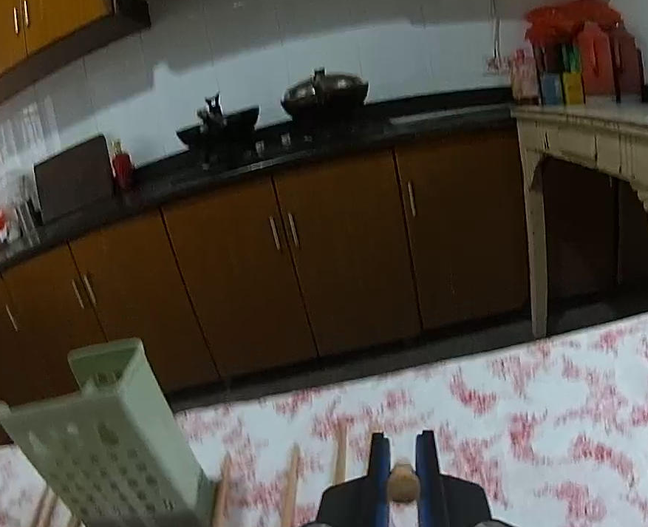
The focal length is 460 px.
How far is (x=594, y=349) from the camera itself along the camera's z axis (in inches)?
15.80

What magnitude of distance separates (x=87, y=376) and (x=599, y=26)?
200.2 cm

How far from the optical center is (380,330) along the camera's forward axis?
1.604 meters

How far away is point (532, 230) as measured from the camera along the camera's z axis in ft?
4.503

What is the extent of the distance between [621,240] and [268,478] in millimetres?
1657

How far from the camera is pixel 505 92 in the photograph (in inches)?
72.62

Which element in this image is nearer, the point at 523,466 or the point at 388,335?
the point at 523,466

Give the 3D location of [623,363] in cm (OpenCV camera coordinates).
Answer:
(29.1, 9.0, 36.7)

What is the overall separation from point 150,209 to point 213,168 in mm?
270

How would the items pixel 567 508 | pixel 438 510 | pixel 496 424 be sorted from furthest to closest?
1. pixel 496 424
2. pixel 567 508
3. pixel 438 510

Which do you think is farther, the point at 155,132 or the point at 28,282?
the point at 155,132

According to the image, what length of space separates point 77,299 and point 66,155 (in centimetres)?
78.3

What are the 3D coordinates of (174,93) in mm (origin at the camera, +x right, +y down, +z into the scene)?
(-674, -759, 1841)

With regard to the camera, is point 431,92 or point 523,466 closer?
point 523,466

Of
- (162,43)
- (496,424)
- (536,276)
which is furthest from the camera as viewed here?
(162,43)

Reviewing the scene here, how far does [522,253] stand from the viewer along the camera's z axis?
151.3 cm

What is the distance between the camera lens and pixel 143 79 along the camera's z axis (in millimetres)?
1815

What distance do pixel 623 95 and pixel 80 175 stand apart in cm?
237.6

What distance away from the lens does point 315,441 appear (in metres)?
0.379

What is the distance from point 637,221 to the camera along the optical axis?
145.0 cm

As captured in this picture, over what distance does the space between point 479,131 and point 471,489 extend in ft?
4.725

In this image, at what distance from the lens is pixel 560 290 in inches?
61.71

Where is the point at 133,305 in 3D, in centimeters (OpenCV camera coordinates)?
(-68.8, 12.7, 152.8)
